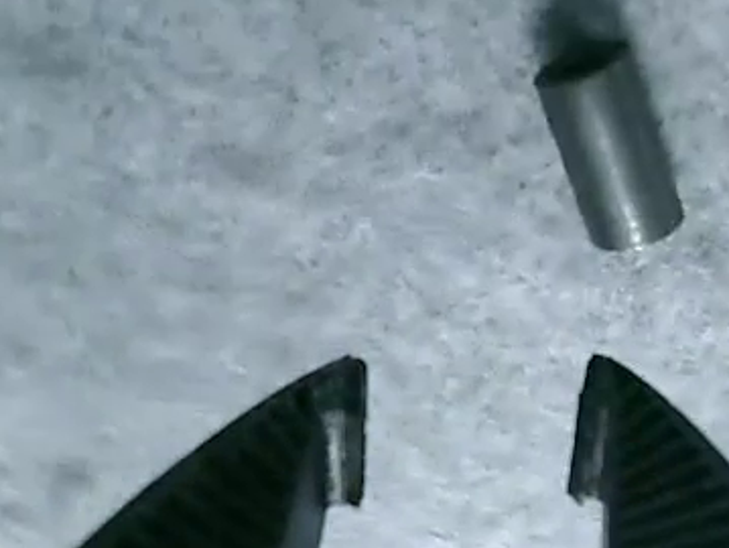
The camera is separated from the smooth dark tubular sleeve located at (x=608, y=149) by 15.1cm.
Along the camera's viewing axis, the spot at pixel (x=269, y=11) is 16.4cm out.
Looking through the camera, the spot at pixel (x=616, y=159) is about 15.2cm away.
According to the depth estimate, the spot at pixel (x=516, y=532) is 21.9cm from the camera.
